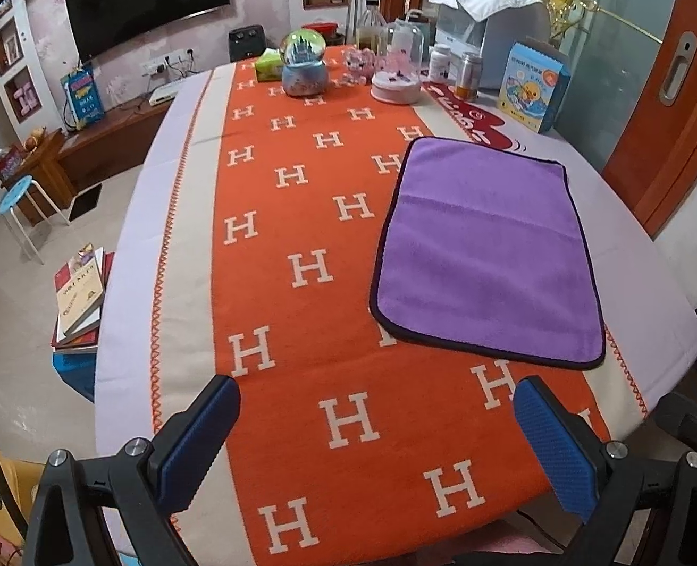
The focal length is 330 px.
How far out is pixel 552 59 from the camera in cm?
43.0

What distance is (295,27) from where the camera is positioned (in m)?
1.566

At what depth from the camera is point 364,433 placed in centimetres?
26.9

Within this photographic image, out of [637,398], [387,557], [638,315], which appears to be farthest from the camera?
[638,315]

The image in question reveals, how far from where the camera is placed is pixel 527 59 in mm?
472

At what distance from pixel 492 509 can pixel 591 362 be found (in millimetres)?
198

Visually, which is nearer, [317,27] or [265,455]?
[265,455]

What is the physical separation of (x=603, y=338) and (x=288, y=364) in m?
0.361

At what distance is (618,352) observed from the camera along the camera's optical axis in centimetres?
29.3

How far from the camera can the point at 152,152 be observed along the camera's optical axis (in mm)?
540

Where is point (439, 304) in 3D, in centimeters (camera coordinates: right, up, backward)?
(9.5, -2.2, -33.4)

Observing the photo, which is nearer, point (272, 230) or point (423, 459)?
point (423, 459)

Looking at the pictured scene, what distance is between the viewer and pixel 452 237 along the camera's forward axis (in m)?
0.384

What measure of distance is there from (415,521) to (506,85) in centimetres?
76.9

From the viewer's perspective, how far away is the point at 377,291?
34.4 centimetres

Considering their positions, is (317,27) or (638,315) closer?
(638,315)

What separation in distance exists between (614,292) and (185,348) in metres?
0.544

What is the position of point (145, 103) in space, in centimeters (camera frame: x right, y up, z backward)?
(-130.8, 112.7, -155.0)

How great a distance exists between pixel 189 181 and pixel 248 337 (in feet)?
1.013

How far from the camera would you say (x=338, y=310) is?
0.338 m

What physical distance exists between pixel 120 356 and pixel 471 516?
0.402 m

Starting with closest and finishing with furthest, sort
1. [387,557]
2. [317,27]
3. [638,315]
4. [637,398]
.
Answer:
1. [387,557]
2. [637,398]
3. [638,315]
4. [317,27]

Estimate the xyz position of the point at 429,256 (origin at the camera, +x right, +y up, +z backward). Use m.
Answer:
(0.093, 0.030, -0.368)
